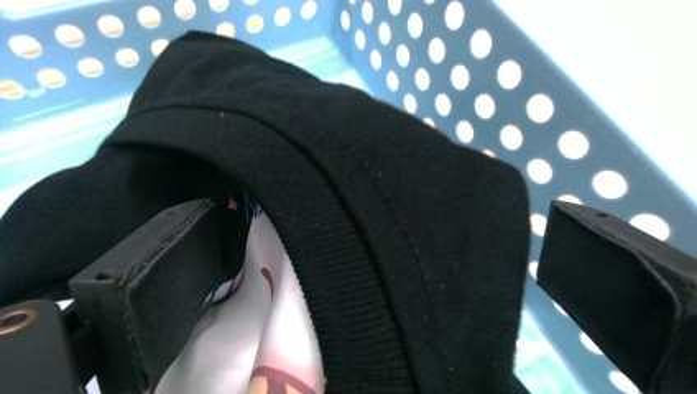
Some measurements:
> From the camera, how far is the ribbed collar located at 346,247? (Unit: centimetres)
6.4
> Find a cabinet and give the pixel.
cabinet not visible
